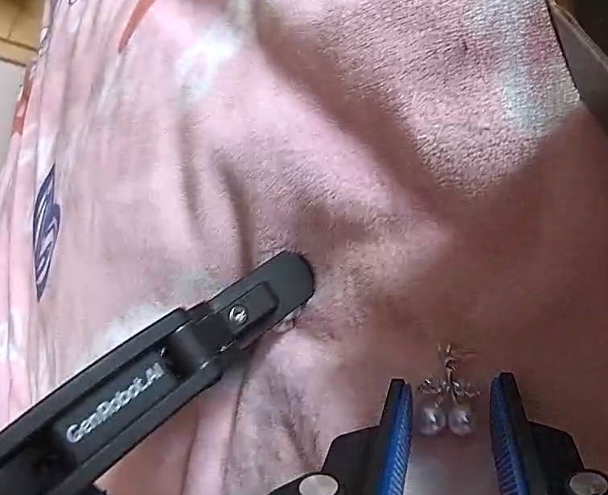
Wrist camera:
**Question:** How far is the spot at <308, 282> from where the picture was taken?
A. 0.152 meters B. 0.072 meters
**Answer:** A.

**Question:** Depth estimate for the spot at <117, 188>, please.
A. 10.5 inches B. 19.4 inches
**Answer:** A.

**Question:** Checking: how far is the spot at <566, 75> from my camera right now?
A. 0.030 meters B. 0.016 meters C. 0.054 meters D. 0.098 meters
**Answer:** D.

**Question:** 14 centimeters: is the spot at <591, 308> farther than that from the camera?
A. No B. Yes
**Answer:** A.

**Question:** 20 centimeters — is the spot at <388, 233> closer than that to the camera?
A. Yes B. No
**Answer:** A.

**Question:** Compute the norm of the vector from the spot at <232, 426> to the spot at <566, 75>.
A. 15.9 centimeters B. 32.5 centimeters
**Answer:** A.

